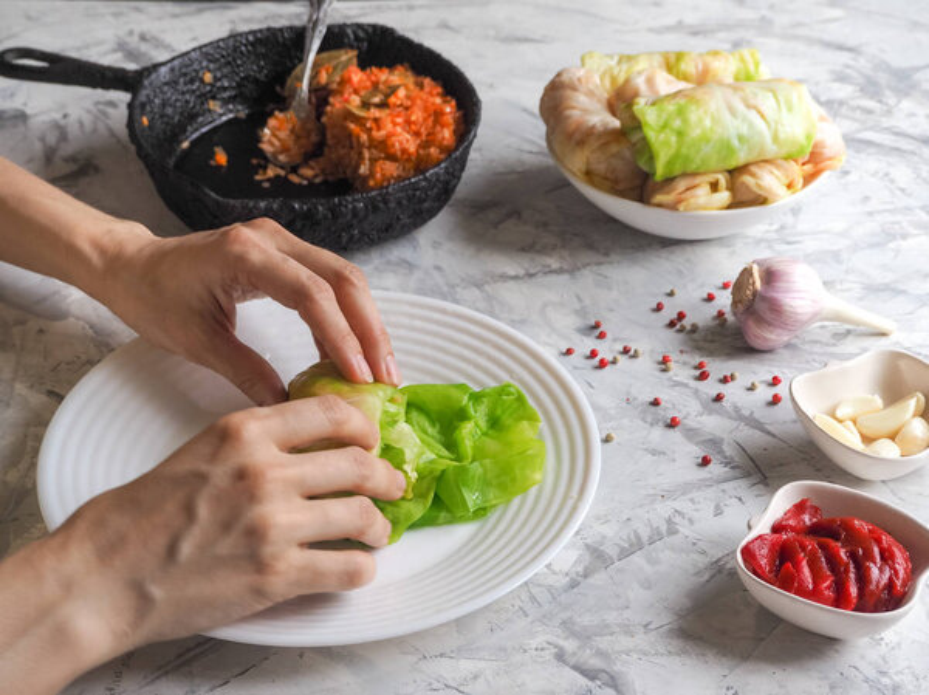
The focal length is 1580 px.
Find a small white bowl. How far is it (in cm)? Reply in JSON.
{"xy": [682, 219], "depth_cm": 93.8}
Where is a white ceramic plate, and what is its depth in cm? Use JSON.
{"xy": [409, 567], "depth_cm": 75.4}
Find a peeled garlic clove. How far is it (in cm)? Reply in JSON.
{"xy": [887, 418], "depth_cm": 81.5}
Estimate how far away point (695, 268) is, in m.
0.968
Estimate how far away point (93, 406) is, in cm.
81.3
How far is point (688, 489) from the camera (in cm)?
81.8
